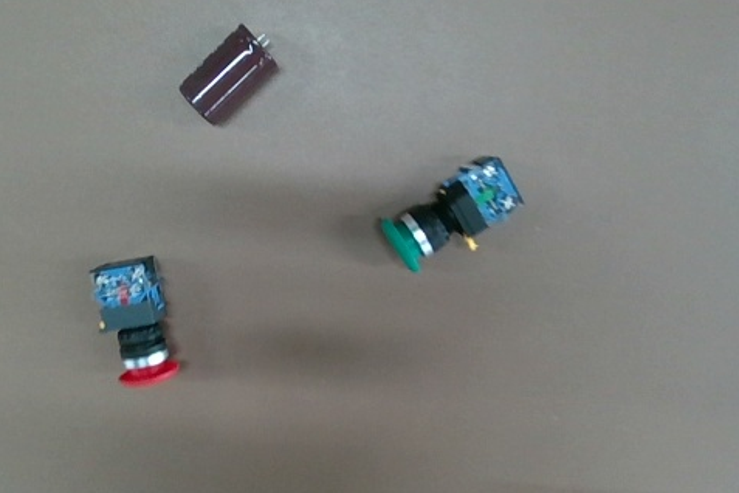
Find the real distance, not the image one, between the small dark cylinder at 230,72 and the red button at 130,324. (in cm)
Looks like 16 cm.
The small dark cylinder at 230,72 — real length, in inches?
My estimate is 2 in.
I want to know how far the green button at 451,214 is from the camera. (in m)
About 0.36 m from the camera.
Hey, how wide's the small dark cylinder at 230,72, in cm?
About 3 cm, judging by the image.
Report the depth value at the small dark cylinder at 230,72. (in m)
About 0.33 m from the camera.
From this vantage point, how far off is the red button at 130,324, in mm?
Maybe 370 mm.
